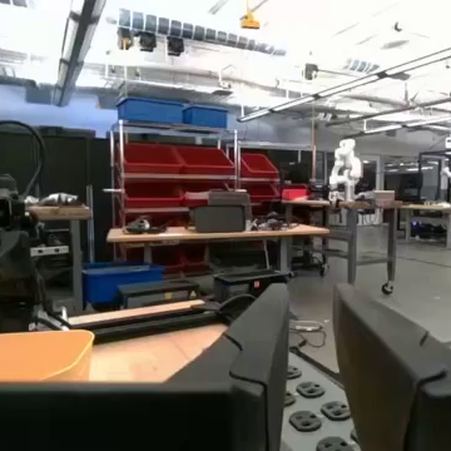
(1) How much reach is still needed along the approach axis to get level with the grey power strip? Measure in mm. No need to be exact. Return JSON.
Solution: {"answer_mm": 250}
